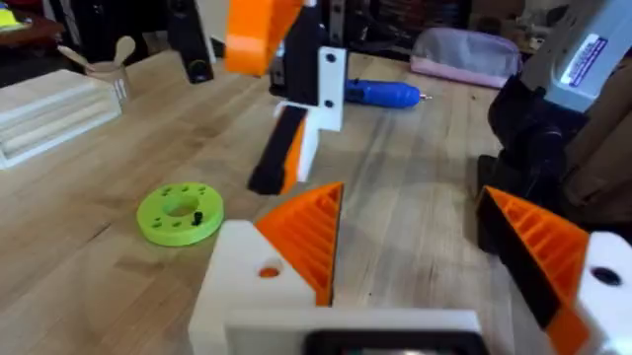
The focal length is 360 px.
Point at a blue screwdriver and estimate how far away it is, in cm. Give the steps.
Pixel: (387, 94)
Edges: (387, 107), (388, 82)
Apparent size = √((388 − 387)² + (107 − 82)²) = 25 px
True size ≈ 4.4 cm
Depth = focal length × true size / apparent size = 360 × 4.4 / 25 = 63.4 cm
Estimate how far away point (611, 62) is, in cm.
31.6
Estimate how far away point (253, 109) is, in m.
0.634
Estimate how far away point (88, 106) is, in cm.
55.2
